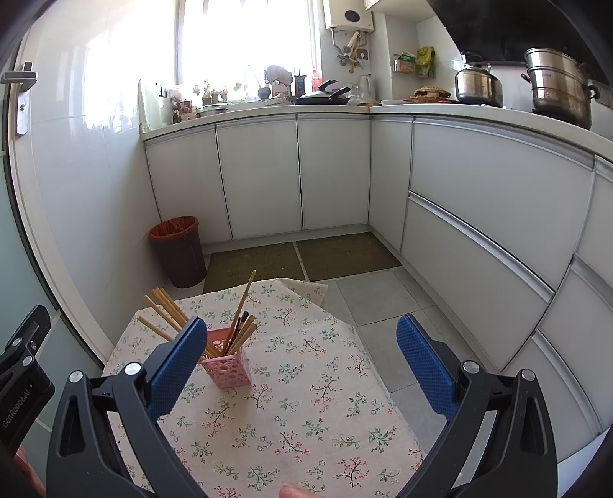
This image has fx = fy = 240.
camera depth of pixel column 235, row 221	126 cm.
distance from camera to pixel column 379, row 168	114 cm.
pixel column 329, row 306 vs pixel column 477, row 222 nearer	Pixel column 477, row 222.
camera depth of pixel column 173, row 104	125 cm.
